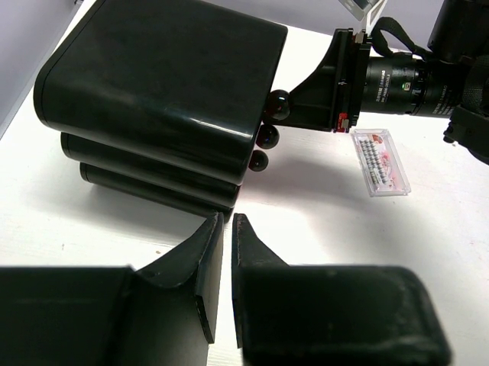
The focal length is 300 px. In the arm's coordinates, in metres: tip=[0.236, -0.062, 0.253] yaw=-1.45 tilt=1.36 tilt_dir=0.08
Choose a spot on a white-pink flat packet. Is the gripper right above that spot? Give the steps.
White-pink flat packet: pixel (380, 160)
Where the gripper would land: (198, 290)
Error right in the image ~ 0.278 m
Error up in the image ~ 0.207 m
Image right, in the arm's axes = (cos(yaw), sin(yaw)) = (cos(-1.45), sin(-1.45)) = (0.121, -0.993)
Image up, in the arm's axes = (-sin(yaw), cos(yaw)) = (0.993, 0.121)
Move = error right * image right + error up * image up = 0.278 * (0.121, -0.993) + 0.207 * (0.993, 0.121) = (0.239, -0.251) m
Goal = tip + move = (0.236, -0.062) + (0.239, -0.251) = (0.475, -0.313) m
Length of the move = sqrt(0.239**2 + (-0.251)**2) = 0.347 m
Lined up (within 0.02 m)? 0.347 >= 0.02, so no
